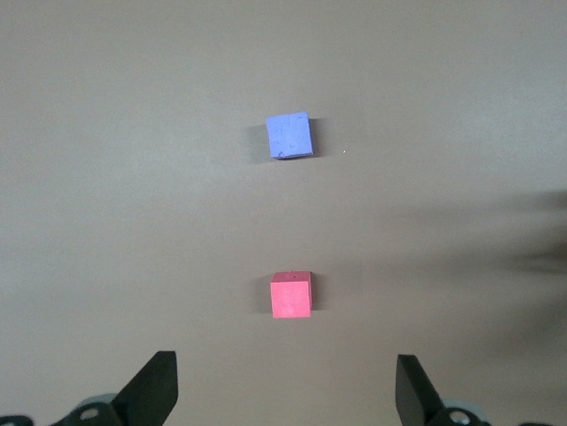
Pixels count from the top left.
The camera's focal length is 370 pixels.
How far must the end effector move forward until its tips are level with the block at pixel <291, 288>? 41.4 centimetres in the pointing direction.
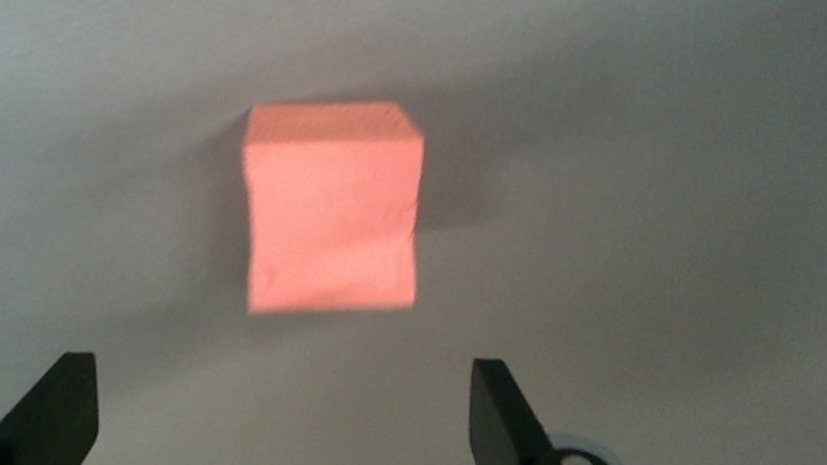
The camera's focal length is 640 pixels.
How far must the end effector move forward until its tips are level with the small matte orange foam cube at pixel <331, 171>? 4.9 centimetres in the pointing direction.
